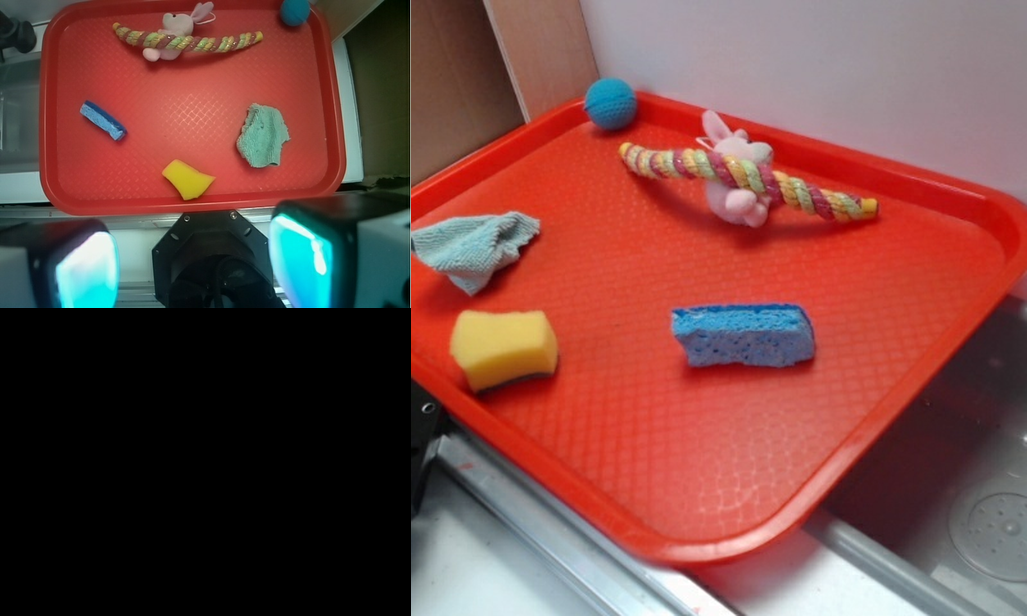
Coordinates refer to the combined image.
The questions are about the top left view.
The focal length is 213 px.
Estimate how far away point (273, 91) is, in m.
0.292
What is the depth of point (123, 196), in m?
0.277
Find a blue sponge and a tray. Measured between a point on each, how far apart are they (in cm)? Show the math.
Blue sponge: at (103, 120), depth: about 26.7 cm
Tray: at (58, 186), depth: about 27.3 cm
Difference across the image: about 10.7 cm
Depth difference = 27.3 - 26.7 = 0.6 cm
Straight-line distance = sqrt(difference across the image^2 + depth difference^2) = sqrt(10.7^2 + 0.6^2) = 10.7 cm
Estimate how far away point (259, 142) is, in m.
0.266
